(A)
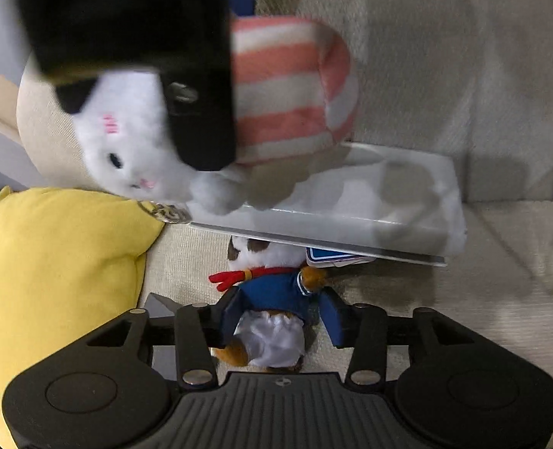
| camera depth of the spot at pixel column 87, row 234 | 24 cm |
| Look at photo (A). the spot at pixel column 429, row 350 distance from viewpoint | 6 cm |
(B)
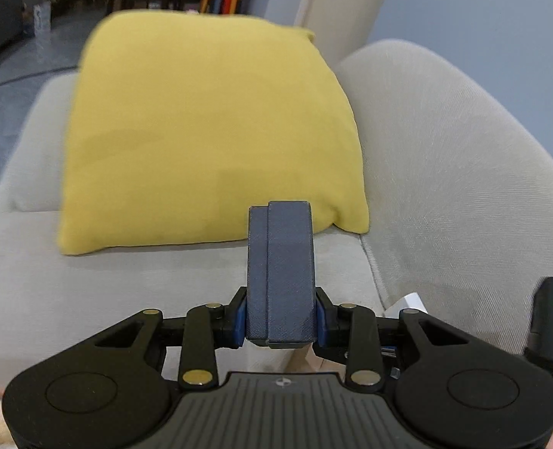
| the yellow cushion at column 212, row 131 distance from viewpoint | 31 cm |
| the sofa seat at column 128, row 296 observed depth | 27 cm |
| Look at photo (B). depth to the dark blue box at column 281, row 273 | 13 cm |
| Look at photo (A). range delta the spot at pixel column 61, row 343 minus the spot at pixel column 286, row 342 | 6 cm |
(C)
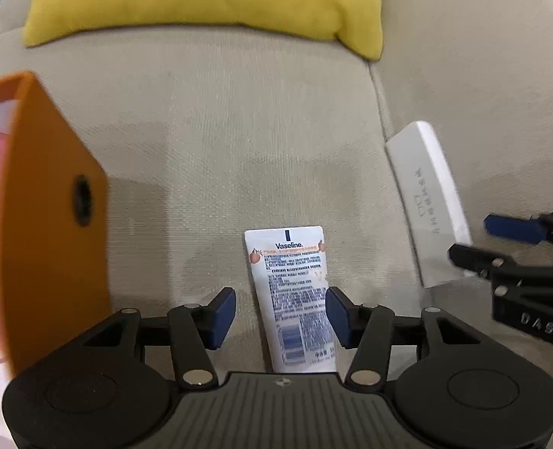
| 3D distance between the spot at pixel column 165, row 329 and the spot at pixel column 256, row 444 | 6 cm |
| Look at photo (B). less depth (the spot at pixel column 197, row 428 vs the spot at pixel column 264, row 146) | the spot at pixel column 197, row 428 |
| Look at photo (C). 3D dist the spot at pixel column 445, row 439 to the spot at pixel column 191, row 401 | 5 cm |
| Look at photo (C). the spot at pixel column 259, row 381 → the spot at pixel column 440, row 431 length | 4 cm |
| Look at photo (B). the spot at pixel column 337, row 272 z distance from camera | 36 cm |
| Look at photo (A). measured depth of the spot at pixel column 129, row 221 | 27 cm |
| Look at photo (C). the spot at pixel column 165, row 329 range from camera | 9 cm |
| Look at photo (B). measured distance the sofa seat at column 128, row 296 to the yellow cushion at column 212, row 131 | 21 cm |
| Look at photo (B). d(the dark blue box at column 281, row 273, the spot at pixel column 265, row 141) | 23 cm |
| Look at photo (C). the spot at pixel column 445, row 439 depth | 3 cm |
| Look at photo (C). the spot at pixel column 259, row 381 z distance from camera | 6 cm |
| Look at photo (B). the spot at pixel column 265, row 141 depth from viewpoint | 32 cm |
